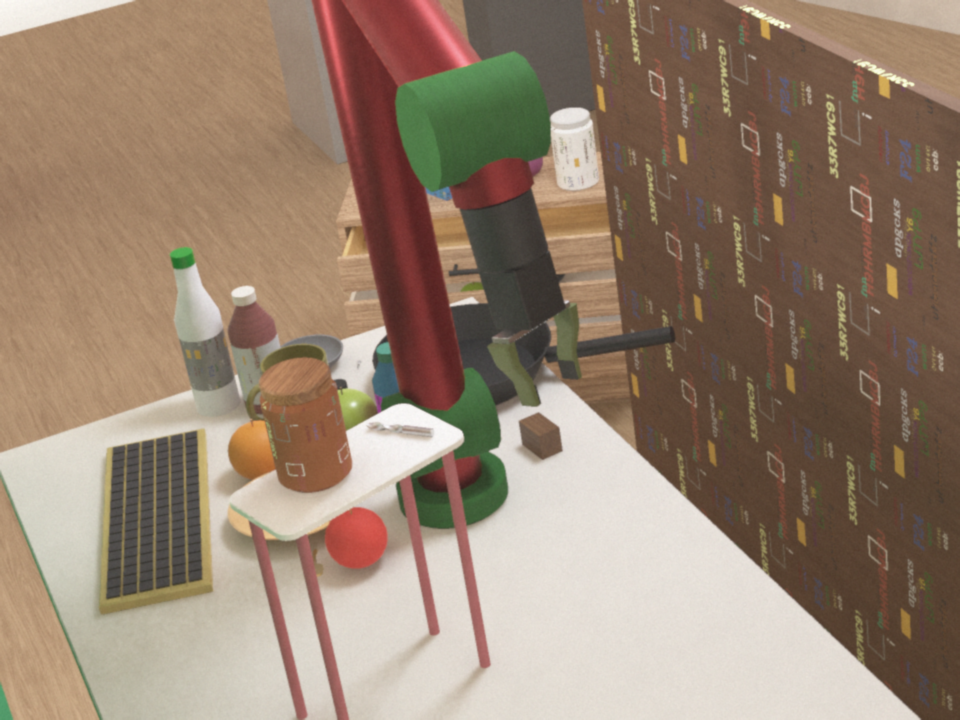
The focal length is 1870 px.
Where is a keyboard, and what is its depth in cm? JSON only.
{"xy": [156, 522], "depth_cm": 225.7}
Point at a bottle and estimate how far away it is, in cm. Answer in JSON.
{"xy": [250, 340], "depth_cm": 242.8}
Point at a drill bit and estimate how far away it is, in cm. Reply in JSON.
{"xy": [402, 429], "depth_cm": 183.8}
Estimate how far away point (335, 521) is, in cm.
212.1
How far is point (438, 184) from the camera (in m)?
1.672
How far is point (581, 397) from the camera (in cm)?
376.0
